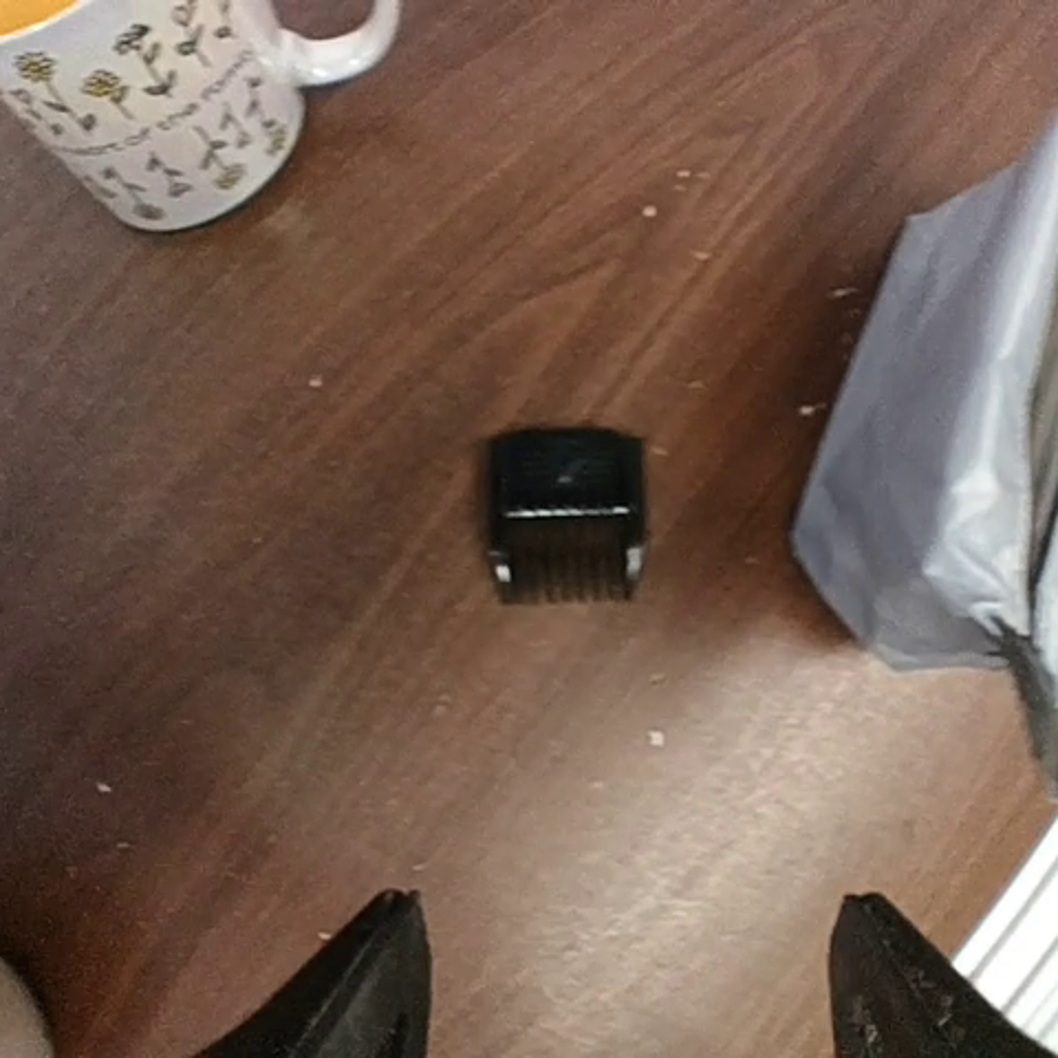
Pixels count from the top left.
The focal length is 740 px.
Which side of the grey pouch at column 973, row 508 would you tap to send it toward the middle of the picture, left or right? Right
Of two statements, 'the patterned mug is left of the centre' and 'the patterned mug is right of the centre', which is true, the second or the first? The first
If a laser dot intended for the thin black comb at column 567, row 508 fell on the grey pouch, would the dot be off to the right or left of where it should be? Right
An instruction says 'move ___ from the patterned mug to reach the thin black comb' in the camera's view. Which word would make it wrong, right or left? Left
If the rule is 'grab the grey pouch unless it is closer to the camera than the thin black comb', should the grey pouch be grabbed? No
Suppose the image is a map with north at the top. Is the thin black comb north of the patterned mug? No
